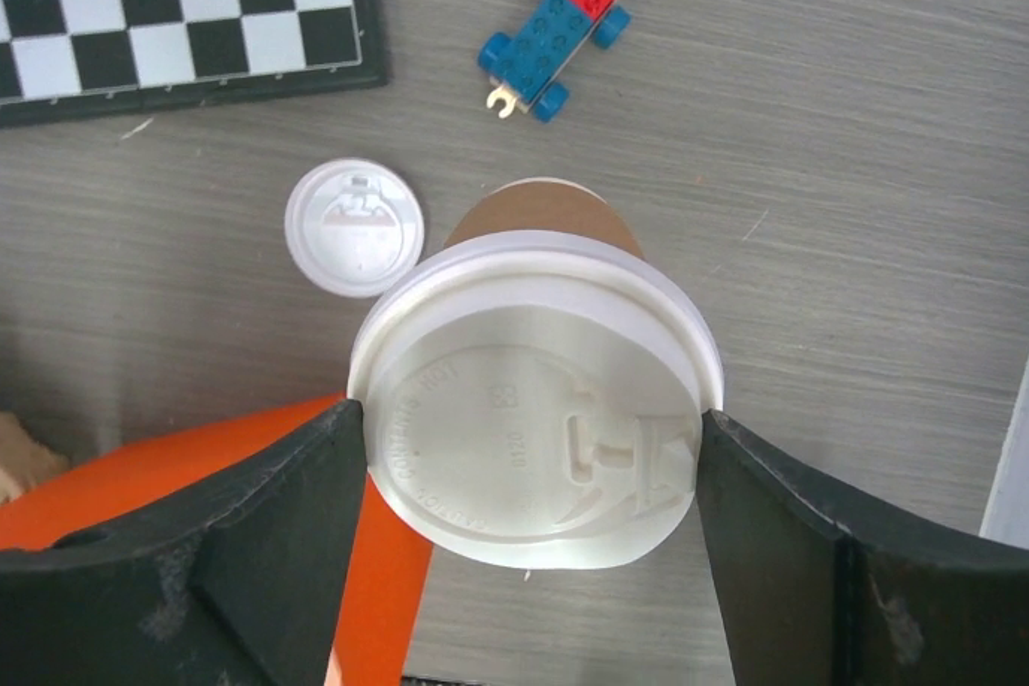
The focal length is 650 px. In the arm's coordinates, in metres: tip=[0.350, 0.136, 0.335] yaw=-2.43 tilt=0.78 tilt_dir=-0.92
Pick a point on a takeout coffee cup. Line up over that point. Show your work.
Takeout coffee cup: pixel (535, 416)
Where the gripper would land: (530, 413)
Error right in the image: about 0.000 m
Error up in the image: about 0.003 m
Image right, in the arm's axes = (cos(yaw), sin(yaw)) = (cos(-2.43), sin(-2.43)) = (-0.757, -0.653)
Image up, in the arm's axes = (-sin(yaw), cos(yaw)) = (0.653, -0.757)
Move = error right * image right + error up * image up = 0.000 * (-0.757, -0.653) + 0.003 * (0.653, -0.757) = (0.002, -0.002) m
Goal = tip + move = (0.350, 0.136) + (0.002, -0.002) = (0.352, 0.134) m
Length of the move = sqrt(0.002^2 + (-0.002)^2) = 0.003 m
Lined up already (within 0.02 m)? 0.003 < 0.02, so yes
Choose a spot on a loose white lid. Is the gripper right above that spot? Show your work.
Loose white lid: pixel (353, 226)
Where the gripper would land: (530, 413)
Error right in the image: about -0.108 m
Error up in the image: about 0.065 m
Image right, in the arm's axes = (cos(yaw), sin(yaw)) = (cos(-2.43), sin(-2.43)) = (-0.757, -0.653)
Image up, in the arm's axes = (-sin(yaw), cos(yaw)) = (0.653, -0.757)
Move = error right * image right + error up * image up = -0.108 * (-0.757, -0.653) + 0.065 * (0.653, -0.757) = (0.124, 0.021) m
Goal = tip + move = (0.350, 0.136) + (0.124, 0.021) = (0.474, 0.157) m
Length of the move = sqrt(0.124^2 + 0.021^2) = 0.126 m
Lined up (within 0.02 m)? 0.126 >= 0.02, so no
